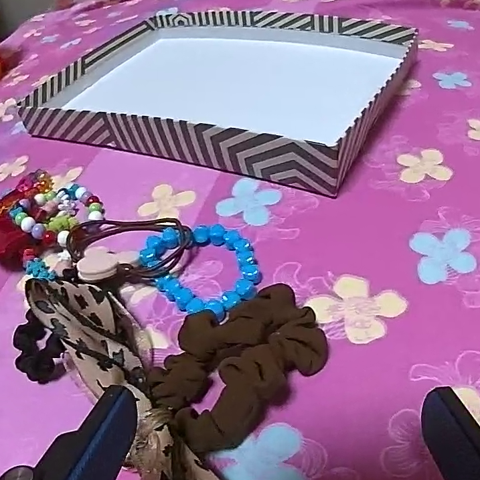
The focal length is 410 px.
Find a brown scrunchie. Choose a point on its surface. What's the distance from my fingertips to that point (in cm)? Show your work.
Where the fingertips would meet: at (274, 396), depth ≈ 12.9 cm
Brown scrunchie: at (266, 337), depth ≈ 16.8 cm
Forward = object depth − fingertip depth = 16.8 − 12.9 = 3.9 cm
Right of the fingertips ≈ -0.3 cm
Down from the fingertips ≈ -1.4 cm
Straight-line distance = √(forward² + right² + down²) = √(3.9² + (-0.3)² + (-1.4)²) = 4.2 cm
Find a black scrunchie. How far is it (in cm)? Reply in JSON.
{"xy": [35, 361], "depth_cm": 18.2}
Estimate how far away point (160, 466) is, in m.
0.138
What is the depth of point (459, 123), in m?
0.277
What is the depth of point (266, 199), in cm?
24.3
